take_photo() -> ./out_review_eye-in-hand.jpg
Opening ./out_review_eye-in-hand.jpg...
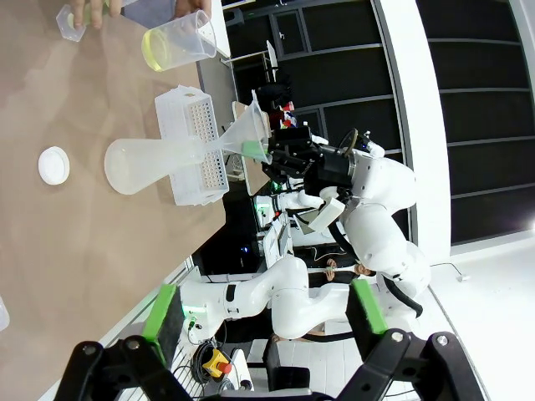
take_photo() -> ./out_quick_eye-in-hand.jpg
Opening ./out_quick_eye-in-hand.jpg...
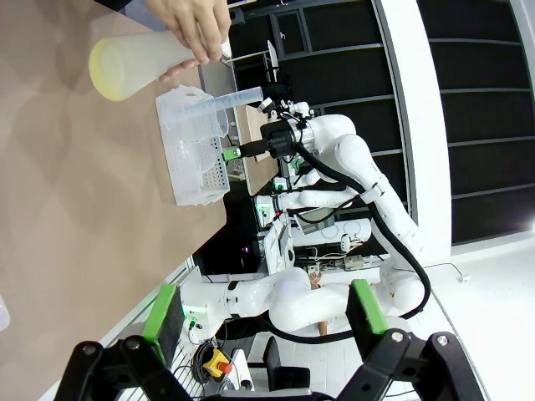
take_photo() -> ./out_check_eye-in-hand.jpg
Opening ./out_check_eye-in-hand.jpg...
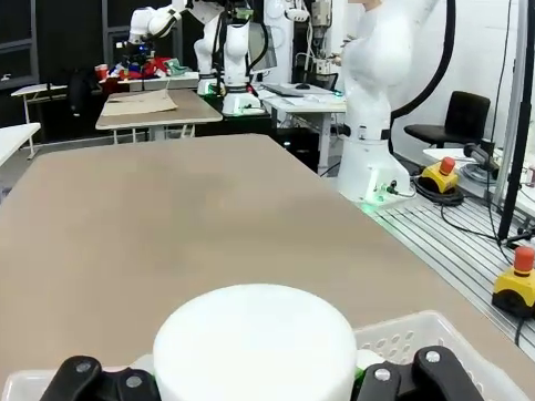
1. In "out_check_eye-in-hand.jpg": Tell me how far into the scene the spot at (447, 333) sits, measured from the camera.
0.24 meters
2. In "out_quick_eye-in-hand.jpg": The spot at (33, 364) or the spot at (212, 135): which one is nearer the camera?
The spot at (33, 364)
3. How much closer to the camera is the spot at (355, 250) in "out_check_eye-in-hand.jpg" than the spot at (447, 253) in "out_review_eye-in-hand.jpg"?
4.05 meters
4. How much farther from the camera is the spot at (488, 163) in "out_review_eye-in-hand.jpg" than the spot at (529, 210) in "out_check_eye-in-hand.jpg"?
3.22 meters
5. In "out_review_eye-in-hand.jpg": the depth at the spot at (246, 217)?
1.96 meters
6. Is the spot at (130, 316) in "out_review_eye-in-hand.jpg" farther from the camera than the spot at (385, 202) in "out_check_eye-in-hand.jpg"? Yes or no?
No
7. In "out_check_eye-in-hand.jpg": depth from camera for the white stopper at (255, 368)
0.09 meters
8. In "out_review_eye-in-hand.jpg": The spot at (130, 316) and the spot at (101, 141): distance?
0.43 meters
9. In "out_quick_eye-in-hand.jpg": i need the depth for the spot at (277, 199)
1.97 meters
